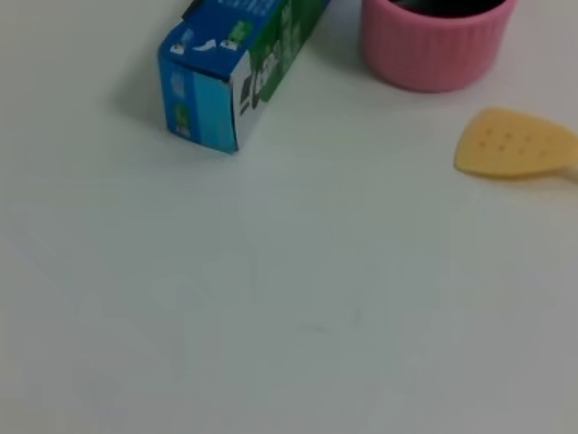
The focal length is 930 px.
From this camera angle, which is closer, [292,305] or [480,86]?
[292,305]

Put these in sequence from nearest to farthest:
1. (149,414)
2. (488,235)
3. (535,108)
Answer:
1. (149,414)
2. (488,235)
3. (535,108)

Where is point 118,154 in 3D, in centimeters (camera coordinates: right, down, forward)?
(-8.8, -3.2, 47.8)

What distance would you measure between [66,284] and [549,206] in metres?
0.237

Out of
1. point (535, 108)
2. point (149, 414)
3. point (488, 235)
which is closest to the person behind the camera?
point (149, 414)

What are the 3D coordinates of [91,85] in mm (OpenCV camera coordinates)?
(-108, -72, 507)

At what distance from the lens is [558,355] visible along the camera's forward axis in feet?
1.358

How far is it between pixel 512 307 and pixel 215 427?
14.6 centimetres

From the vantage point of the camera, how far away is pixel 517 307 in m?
0.428

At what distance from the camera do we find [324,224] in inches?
17.87

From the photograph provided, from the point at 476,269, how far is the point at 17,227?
0.220 metres

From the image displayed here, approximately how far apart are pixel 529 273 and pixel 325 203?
4.04 inches

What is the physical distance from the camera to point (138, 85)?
1.667 ft

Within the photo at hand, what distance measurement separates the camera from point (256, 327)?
418 mm

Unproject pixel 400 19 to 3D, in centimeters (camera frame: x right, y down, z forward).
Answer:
(5.6, -10.0, 46.8)

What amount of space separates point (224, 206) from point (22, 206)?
0.325ft

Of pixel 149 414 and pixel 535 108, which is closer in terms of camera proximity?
pixel 149 414

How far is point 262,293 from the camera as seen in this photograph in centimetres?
42.9

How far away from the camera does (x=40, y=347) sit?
409mm

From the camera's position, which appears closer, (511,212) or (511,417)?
(511,417)

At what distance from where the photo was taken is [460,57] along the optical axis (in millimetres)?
486

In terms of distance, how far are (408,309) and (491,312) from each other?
0.037 m

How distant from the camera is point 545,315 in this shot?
0.426 m
